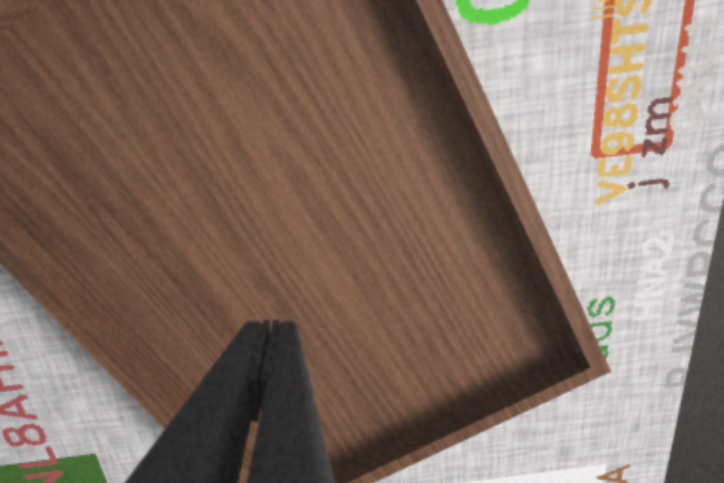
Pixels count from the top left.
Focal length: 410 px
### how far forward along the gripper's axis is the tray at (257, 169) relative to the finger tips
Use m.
0.061 metres.

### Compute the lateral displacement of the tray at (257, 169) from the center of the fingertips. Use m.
Left by 0.012 metres.

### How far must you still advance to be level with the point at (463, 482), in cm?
7.2 centimetres.

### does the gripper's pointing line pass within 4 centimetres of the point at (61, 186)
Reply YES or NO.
NO.

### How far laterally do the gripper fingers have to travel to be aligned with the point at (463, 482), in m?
Right by 0.083 metres.

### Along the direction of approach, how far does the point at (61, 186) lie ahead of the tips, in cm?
5.8 centimetres.

